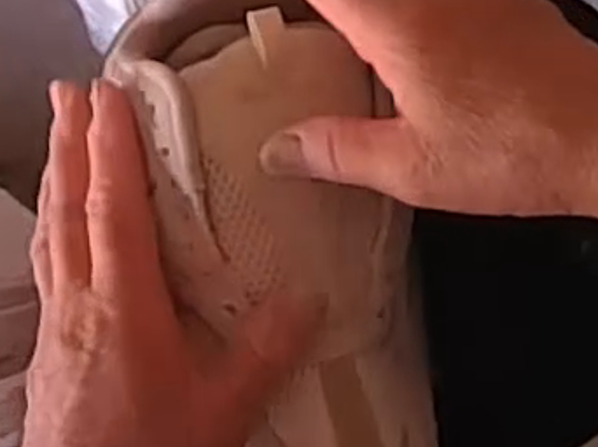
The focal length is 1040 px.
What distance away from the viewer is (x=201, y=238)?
1.189ft

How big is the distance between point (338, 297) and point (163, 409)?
75mm

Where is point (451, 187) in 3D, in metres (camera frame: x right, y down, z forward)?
(0.047, -0.011, 0.315)

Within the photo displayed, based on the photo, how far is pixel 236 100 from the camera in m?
0.358

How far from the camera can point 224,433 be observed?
0.347 meters

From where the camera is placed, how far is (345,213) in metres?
0.373

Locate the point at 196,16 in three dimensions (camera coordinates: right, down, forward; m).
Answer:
(-0.037, -0.078, 0.403)

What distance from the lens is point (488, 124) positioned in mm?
305

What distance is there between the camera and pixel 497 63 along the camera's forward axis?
0.304 meters

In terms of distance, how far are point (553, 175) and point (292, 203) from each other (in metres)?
0.098

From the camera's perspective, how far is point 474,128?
308mm

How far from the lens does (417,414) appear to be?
0.393 m

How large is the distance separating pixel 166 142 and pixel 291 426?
108 mm

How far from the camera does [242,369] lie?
348 mm

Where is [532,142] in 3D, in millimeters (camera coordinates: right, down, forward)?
(69, -24, 301)

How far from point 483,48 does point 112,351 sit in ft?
0.501

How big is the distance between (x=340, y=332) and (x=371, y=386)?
2.3 centimetres

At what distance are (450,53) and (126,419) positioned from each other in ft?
0.503
